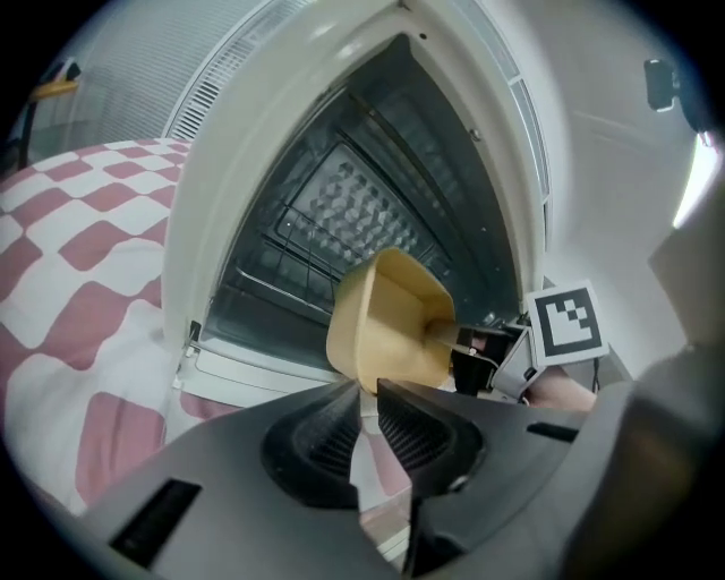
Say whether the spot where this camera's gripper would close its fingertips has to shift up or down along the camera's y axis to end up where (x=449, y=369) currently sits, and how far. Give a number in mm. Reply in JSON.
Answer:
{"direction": "down", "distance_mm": 45}

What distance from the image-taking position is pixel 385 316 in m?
0.185

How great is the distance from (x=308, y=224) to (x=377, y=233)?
13.4cm

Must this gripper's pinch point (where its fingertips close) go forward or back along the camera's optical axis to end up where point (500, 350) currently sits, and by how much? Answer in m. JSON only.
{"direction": "forward", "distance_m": 0.021}

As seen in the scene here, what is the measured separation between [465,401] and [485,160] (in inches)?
4.87

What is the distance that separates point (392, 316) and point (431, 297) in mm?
63

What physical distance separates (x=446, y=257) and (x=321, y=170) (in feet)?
0.966

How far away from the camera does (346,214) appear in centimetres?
29.2

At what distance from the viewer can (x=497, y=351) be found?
0.132 m

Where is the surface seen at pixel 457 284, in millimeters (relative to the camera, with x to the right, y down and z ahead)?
(178, -13, 303)

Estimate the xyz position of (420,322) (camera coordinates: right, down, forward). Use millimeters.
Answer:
(76, 41, 219)

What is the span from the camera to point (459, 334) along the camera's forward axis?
17.1 centimetres

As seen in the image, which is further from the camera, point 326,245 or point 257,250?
point 326,245

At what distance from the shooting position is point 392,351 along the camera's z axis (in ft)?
0.599

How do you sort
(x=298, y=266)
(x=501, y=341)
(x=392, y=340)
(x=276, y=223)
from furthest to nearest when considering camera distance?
1. (x=298, y=266)
2. (x=276, y=223)
3. (x=392, y=340)
4. (x=501, y=341)

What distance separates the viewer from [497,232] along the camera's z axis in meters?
0.122

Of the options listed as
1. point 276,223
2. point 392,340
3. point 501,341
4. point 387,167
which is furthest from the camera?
point 276,223

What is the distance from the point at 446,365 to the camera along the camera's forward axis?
0.193m

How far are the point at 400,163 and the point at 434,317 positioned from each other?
0.802 feet

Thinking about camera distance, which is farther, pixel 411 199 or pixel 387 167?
pixel 411 199

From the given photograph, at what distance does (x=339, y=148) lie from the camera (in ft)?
0.718

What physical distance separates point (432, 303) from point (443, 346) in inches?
2.30

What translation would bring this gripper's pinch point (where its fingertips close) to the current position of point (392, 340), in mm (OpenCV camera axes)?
(24, 1, 76)

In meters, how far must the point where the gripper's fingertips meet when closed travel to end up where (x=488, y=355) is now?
0.117

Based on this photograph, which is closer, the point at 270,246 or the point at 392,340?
the point at 392,340

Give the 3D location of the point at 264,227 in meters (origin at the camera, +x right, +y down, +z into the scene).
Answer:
(-0.174, -0.113, 0.263)

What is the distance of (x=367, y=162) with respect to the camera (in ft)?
0.783
